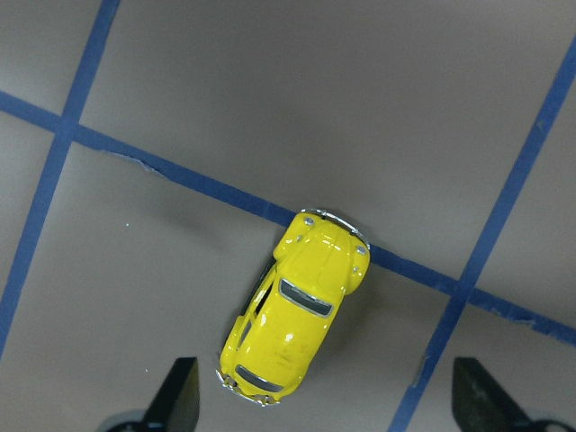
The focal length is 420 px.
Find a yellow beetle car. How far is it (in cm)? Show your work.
Location: (319, 265)
Endpoints: (240, 394), (344, 221)
Span in pixels = √((344 − 240)² + (394 − 221)²) = 202 px
Real span ≈ 10.8 cm
Distance from the camera = focal length × real span / span in pixels = 420 × 10.8 / 202 = 22.5 cm
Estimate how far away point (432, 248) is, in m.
0.22
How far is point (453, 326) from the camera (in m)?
0.23
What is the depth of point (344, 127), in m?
0.21
